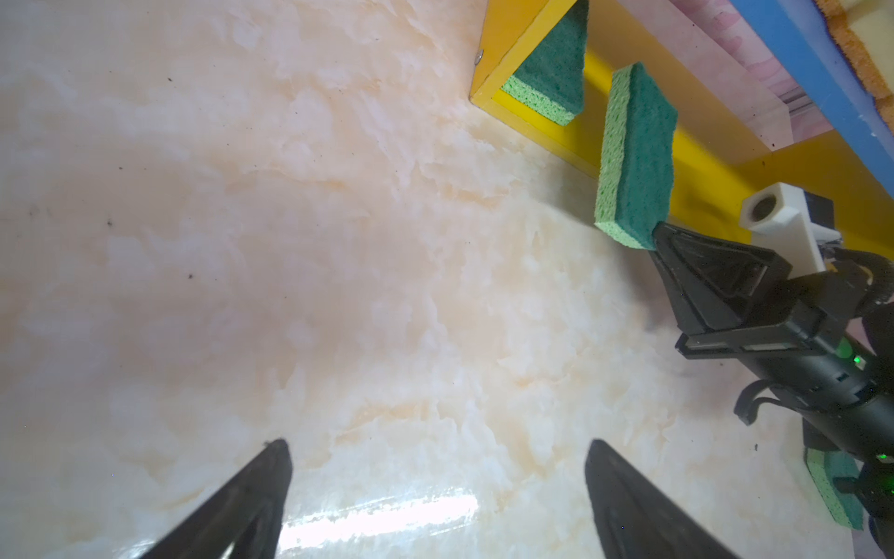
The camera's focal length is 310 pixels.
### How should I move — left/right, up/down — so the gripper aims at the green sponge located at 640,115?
Right 6.2 inches, up 3.4 inches

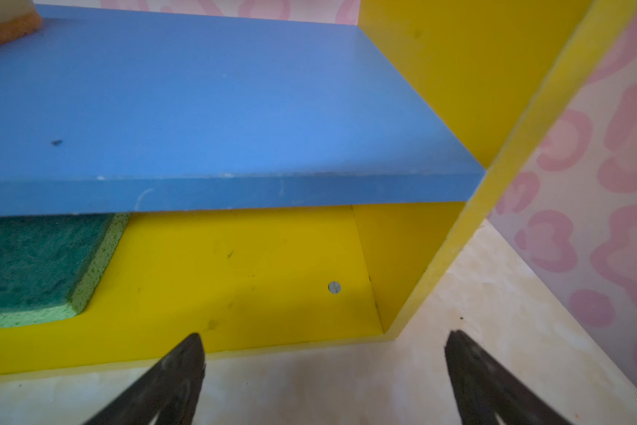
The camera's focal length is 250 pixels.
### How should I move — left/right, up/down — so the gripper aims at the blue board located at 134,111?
Left 2.6 inches, up 3.0 inches

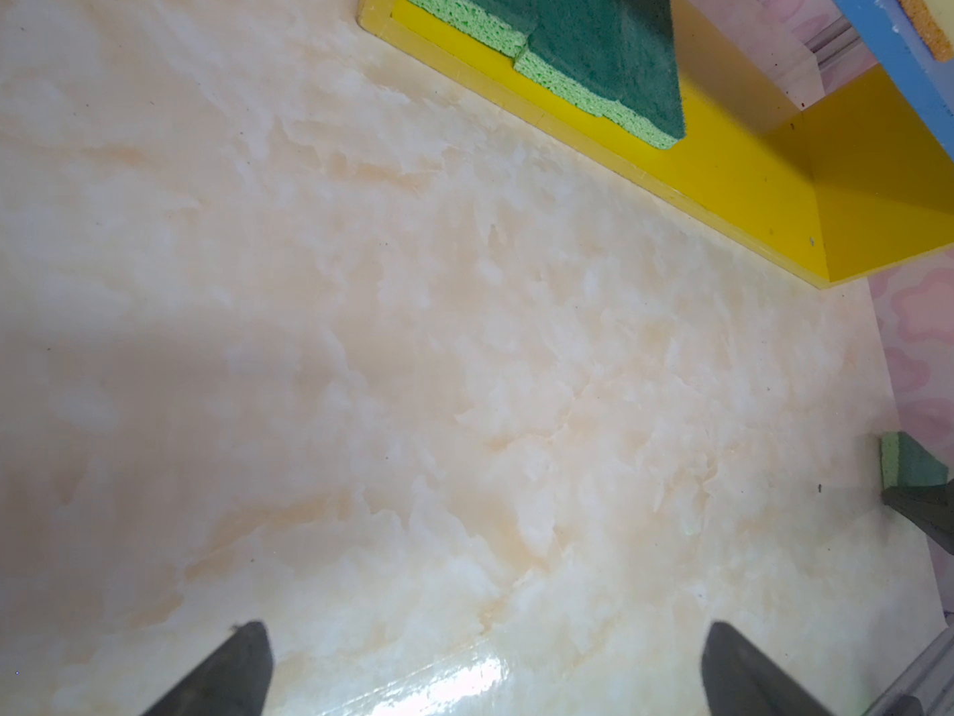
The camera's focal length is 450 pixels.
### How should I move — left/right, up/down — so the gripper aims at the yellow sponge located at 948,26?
Right 9.9 inches, up 5.6 inches

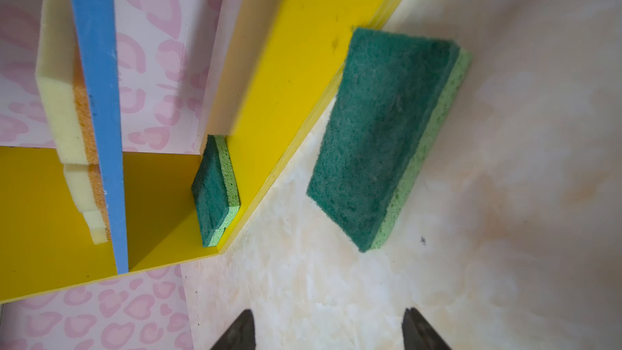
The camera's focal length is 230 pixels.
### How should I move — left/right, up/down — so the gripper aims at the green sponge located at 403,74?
Right 1.6 inches, up 3.3 inches

